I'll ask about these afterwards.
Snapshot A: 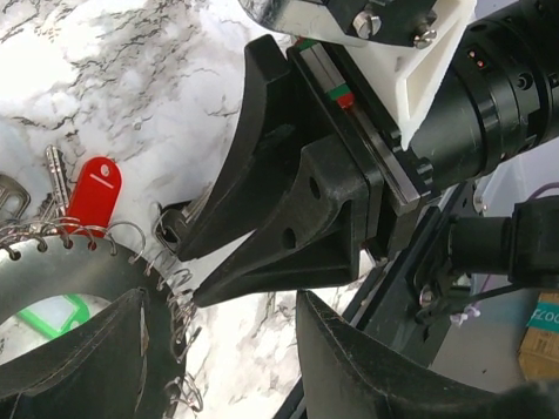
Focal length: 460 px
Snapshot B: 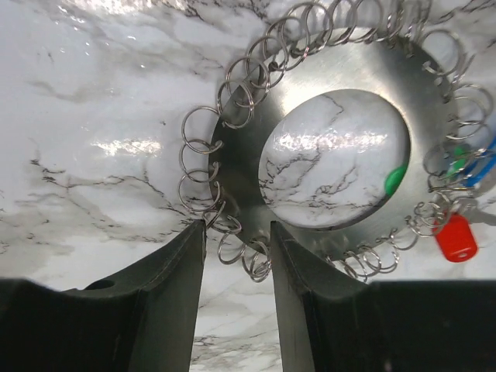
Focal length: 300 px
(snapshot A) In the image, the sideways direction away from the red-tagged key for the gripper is right.
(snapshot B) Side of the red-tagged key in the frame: right.
